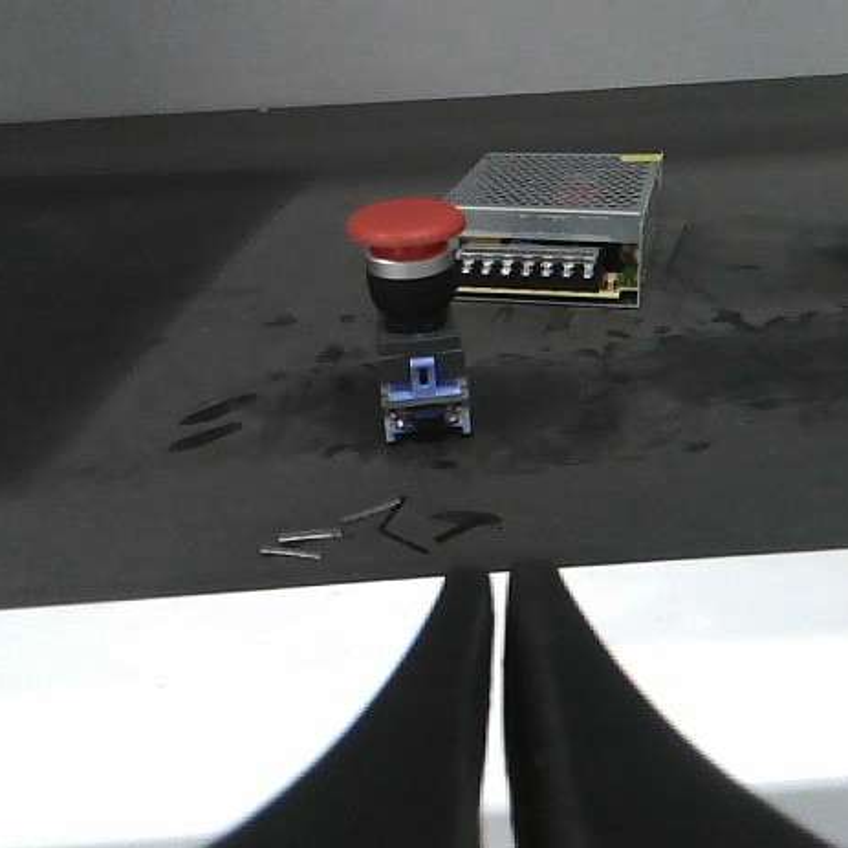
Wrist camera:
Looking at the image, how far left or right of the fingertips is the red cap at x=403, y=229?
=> Left by 1.1 inches
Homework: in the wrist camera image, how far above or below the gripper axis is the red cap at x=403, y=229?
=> Up by 0.7 inches
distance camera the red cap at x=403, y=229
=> 11.2 inches
